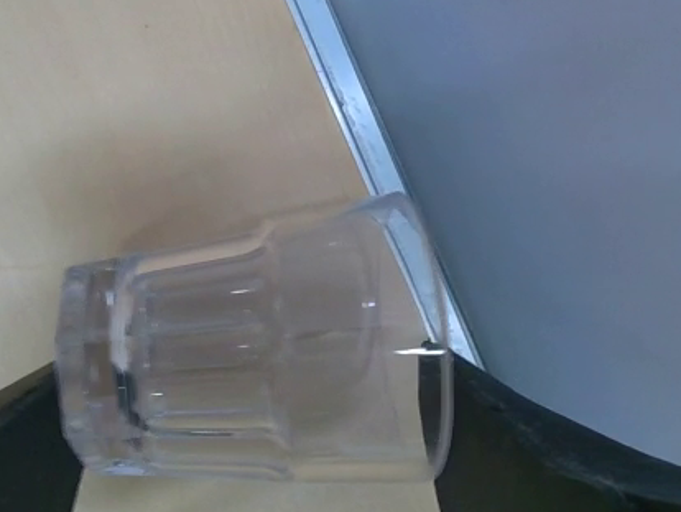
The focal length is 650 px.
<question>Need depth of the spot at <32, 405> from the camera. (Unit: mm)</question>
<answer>Somewhere near 105 mm.</answer>
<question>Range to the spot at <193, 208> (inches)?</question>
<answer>Close to 6.6 in.</answer>
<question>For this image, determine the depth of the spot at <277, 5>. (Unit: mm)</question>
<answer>Around 172 mm.</answer>
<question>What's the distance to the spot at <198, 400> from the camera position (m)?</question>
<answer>I'd say 0.122 m.</answer>
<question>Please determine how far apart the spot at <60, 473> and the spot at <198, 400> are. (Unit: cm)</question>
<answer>Roughly 3.0 cm in a straight line.</answer>
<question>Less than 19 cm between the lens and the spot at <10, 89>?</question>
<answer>Yes</answer>
